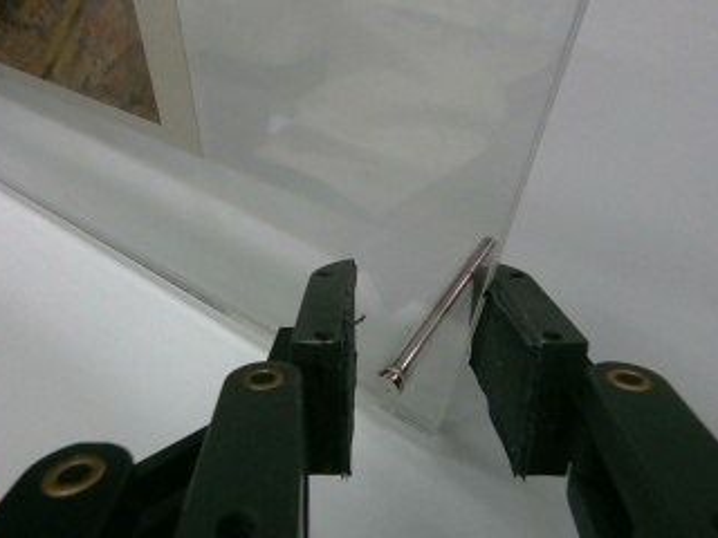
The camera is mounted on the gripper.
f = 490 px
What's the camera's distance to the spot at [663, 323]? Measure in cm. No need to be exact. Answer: 14 centimeters
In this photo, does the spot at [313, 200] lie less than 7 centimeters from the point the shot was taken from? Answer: no
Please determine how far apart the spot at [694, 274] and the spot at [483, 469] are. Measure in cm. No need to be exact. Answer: 9 centimeters
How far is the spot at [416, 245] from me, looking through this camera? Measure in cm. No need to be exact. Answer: 16 centimeters
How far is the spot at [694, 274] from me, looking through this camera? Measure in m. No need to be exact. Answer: 0.15 meters
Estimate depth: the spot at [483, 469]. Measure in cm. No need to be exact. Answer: 12 centimeters
